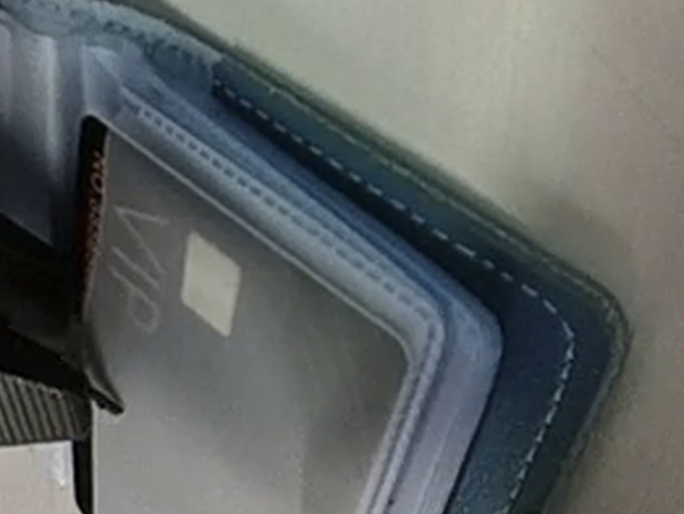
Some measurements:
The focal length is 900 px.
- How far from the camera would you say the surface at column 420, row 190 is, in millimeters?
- 90 millimeters, roughly.
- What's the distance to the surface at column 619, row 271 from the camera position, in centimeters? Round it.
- Maybe 8 centimeters.
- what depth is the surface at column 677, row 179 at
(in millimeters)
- The camera is 71 millimeters from the surface at column 677, row 179.
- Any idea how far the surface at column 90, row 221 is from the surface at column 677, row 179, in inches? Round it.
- Roughly 3 inches.
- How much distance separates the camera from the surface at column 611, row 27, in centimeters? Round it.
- 7 centimeters.
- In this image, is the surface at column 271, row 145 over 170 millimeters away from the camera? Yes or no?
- No.
